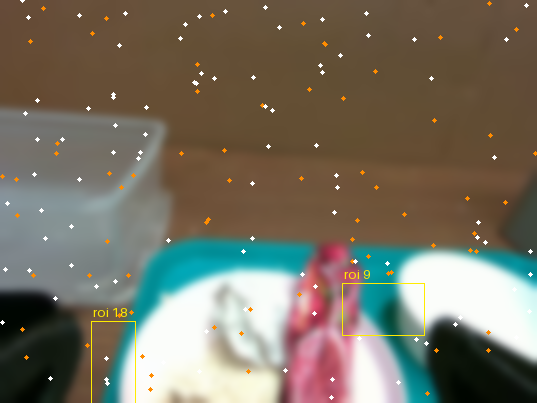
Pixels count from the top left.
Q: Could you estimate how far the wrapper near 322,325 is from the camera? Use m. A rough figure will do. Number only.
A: 0.25
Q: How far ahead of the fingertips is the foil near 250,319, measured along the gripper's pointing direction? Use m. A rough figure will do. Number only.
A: 0.13
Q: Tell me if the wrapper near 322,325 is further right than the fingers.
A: Yes.
